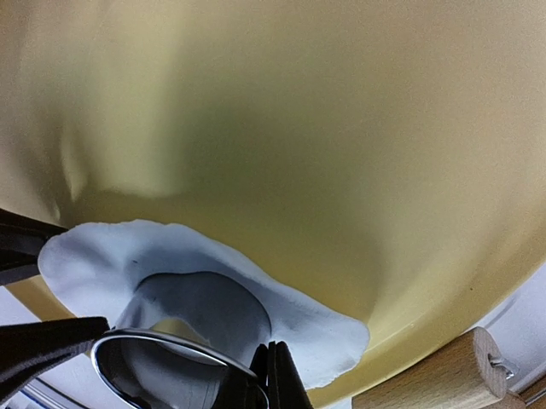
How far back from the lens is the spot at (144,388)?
About 8.8 cm

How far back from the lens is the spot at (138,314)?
About 7.8 cm

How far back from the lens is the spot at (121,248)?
About 8.6 cm

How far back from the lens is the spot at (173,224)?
About 8.3 cm

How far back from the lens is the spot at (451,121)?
About 6.4 cm

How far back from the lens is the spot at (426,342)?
About 8.7 cm

